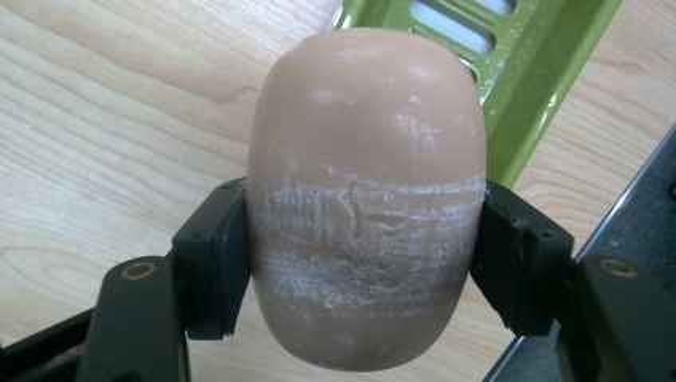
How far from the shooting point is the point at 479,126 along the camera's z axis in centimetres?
7.7

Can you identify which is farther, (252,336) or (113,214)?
(252,336)

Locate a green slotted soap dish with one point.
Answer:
[510,64]

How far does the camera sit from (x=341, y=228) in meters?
0.071

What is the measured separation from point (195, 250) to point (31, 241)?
164 mm

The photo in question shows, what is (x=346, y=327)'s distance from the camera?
0.078 m

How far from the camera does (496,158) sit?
0.156 metres

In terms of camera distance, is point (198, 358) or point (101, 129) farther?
point (198, 358)

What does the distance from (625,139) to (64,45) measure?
10.75 inches

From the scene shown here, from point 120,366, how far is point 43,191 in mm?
164

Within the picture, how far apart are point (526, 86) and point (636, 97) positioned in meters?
0.072

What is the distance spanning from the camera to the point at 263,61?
0.154 meters

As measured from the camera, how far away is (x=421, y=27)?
15.3 cm

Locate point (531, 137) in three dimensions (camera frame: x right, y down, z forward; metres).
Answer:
(0.080, -0.022, 0.143)

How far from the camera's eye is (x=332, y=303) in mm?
77

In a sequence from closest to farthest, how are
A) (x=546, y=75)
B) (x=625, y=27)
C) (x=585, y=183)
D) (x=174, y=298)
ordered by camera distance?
(x=174, y=298) → (x=546, y=75) → (x=625, y=27) → (x=585, y=183)

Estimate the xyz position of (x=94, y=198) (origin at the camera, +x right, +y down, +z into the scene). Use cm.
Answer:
(-11.8, 0.4, 16.8)

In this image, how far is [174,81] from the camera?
15.5 centimetres
